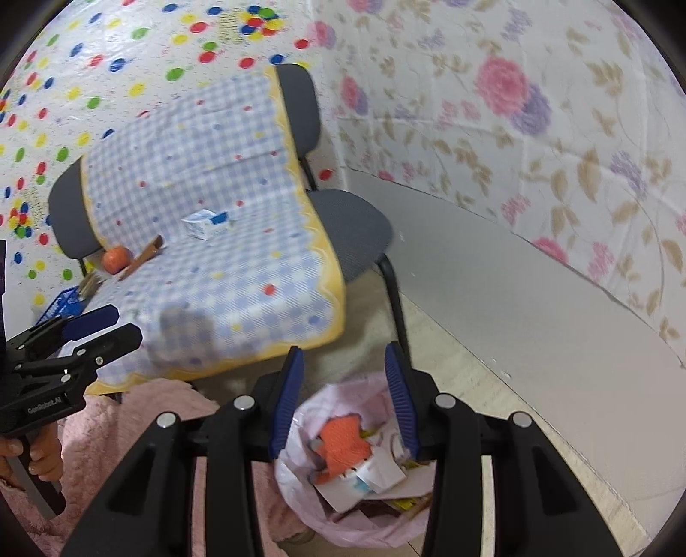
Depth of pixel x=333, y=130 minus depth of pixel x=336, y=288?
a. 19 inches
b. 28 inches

a

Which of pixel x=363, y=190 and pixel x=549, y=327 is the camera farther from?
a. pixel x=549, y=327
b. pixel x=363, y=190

b

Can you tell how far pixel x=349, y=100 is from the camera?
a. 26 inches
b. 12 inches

a

